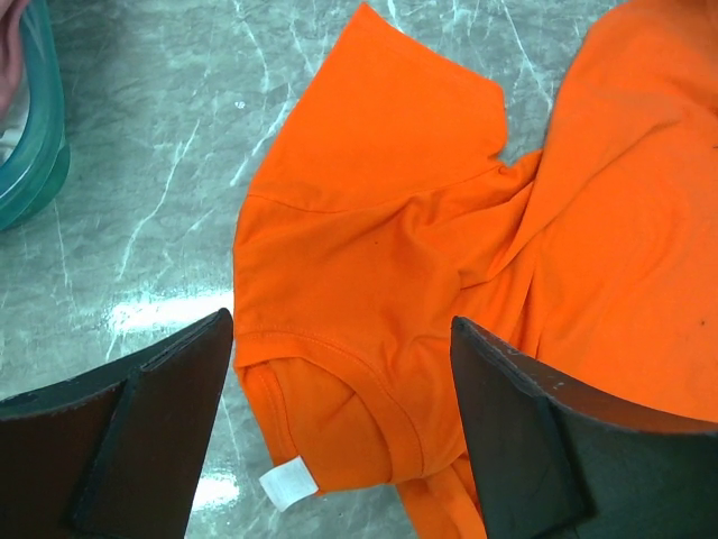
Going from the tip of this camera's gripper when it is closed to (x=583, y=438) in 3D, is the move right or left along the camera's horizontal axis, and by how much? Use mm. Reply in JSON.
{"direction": "right", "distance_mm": 38}

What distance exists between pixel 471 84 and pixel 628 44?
176 millimetres

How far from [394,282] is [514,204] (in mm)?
114

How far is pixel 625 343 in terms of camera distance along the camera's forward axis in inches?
14.26

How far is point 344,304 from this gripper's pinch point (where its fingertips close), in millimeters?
174

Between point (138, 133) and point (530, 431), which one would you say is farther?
point (138, 133)

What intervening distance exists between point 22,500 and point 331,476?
0.237 meters

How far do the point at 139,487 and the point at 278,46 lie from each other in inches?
13.88

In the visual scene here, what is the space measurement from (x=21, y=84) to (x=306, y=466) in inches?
11.05

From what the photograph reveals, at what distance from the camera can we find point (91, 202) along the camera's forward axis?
1.022 ft

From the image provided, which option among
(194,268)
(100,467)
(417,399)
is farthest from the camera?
(194,268)

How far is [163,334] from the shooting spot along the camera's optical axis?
0.305 m

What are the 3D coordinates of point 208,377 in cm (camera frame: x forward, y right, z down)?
(12.7, -4.3, 3.0)

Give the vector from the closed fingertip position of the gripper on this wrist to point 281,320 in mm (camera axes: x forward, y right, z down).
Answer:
(158, -47, 16)

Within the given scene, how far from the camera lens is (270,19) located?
35.9 centimetres

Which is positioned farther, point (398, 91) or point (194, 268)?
point (398, 91)

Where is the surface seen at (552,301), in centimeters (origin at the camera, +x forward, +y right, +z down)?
(34.9, 15.5, 2.3)

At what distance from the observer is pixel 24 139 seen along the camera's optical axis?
23.1 centimetres

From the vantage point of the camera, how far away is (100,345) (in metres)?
0.297

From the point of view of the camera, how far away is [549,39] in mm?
403

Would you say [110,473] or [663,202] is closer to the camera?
[110,473]

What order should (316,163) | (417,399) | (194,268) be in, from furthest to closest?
(316,163) → (194,268) → (417,399)

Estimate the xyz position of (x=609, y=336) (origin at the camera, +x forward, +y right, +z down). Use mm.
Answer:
(361, 209, 53)

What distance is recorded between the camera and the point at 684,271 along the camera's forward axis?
0.384 m

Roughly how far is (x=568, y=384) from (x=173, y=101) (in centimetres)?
34.3

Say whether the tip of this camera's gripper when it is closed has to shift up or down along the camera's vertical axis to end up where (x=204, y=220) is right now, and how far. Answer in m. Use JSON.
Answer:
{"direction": "up", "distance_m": 0.056}

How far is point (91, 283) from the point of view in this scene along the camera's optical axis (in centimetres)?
30.3
